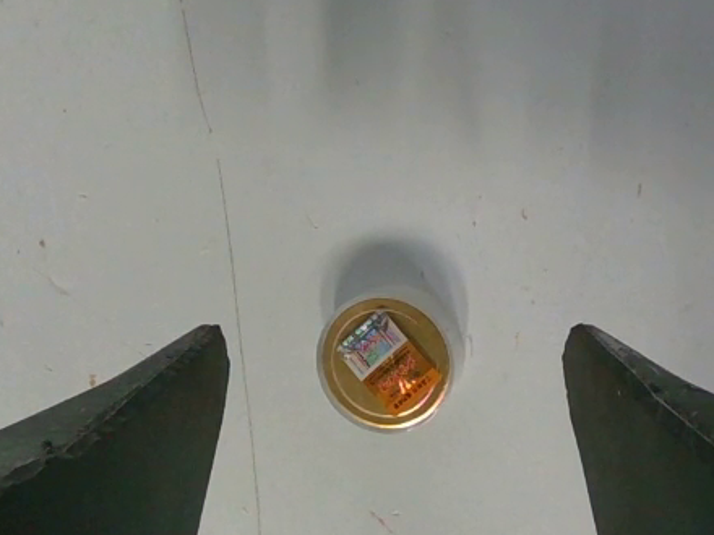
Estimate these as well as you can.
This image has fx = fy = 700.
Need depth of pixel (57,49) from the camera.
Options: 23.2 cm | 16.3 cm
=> 23.2 cm
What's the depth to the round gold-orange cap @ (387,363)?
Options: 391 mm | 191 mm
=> 191 mm
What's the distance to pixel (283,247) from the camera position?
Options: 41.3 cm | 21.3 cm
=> 21.3 cm
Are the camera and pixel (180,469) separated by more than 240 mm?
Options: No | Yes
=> No
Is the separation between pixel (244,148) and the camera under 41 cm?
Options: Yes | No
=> Yes
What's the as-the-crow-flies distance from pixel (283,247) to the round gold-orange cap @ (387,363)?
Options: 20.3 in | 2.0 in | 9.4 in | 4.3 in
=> 2.0 in
